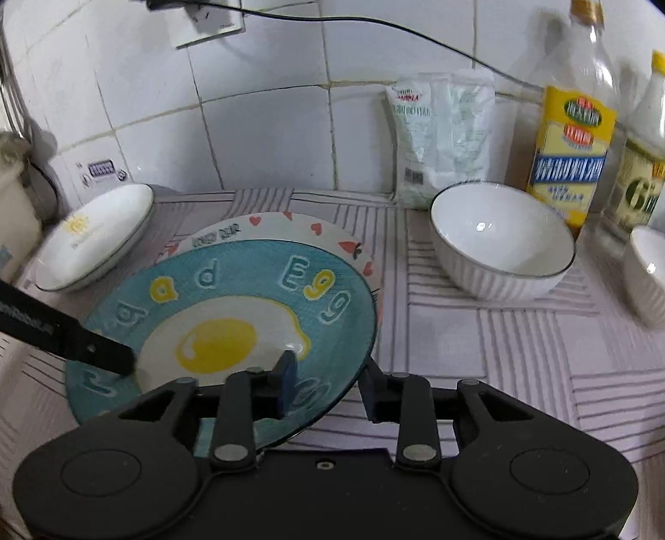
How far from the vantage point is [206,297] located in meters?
0.217

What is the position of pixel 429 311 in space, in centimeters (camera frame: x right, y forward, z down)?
(7.4, 23.4, 3.1)

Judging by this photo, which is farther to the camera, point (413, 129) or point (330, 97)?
point (330, 97)

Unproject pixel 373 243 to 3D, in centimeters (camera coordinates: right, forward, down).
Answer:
(3.8, 29.5, -2.5)

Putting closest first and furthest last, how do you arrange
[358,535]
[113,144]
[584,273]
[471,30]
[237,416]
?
[358,535] → [237,416] → [471,30] → [584,273] → [113,144]

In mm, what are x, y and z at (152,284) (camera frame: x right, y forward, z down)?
(-132, 206, 9)

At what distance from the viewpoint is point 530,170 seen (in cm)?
26.3

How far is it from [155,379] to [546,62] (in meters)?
0.441

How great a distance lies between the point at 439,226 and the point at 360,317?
0.117 m

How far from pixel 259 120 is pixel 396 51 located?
0.168m

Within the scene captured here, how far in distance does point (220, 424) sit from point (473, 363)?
18.4 cm

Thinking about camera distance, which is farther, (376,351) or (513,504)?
(376,351)

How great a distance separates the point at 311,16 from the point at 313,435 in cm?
35.4

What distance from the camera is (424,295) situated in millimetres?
245

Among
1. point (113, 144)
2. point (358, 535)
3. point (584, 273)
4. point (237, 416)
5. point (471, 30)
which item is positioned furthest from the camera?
point (113, 144)

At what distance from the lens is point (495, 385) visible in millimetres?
183

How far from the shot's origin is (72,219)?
0.352 meters

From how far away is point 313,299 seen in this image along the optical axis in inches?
7.80

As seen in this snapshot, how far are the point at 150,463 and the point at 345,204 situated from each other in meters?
0.323

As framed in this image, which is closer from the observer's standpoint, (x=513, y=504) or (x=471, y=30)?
(x=513, y=504)

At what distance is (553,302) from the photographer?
0.742 feet

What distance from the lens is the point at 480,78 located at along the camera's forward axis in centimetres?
23.7

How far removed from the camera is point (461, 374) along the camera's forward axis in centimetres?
19.2
